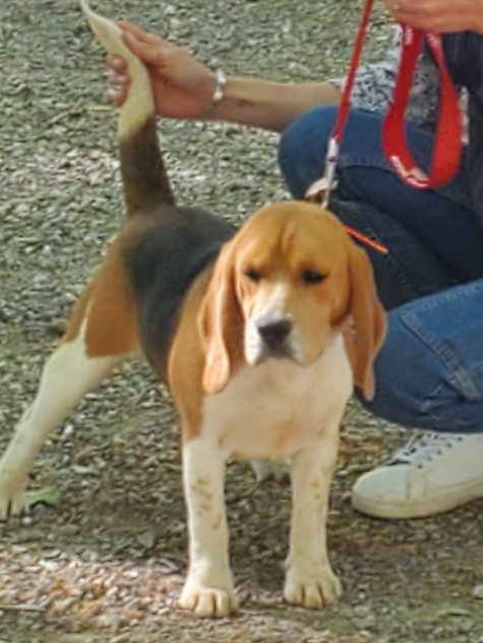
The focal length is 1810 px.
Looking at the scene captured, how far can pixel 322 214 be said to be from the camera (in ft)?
10.5

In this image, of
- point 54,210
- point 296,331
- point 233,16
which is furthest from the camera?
point 233,16

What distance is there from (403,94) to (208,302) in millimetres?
800

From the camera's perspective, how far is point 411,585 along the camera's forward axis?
3696 mm

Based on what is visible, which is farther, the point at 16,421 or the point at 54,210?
the point at 54,210

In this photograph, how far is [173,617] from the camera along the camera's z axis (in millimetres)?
3529

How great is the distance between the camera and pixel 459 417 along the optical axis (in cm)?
379

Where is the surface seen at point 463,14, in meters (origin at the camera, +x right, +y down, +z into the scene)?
(0.40, -0.55, 3.27)

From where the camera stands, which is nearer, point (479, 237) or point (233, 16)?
point (479, 237)

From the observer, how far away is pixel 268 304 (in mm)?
3106

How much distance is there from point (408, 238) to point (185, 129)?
2.09 meters

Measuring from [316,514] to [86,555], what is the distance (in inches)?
20.7

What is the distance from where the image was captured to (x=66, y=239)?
5.34 m

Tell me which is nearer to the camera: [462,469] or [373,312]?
[373,312]

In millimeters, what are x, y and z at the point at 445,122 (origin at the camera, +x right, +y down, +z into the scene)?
(420, -412, 3746)

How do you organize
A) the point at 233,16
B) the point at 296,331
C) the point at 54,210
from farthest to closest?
the point at 233,16
the point at 54,210
the point at 296,331

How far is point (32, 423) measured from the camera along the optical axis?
12.6 ft

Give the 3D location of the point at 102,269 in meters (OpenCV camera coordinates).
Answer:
(-0.29, -0.11, 3.76)

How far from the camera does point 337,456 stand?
4125 mm

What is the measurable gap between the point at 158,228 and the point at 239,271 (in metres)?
0.58

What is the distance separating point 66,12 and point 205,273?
12.6 ft

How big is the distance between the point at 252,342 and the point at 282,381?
0.64 feet

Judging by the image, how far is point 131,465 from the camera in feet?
13.6
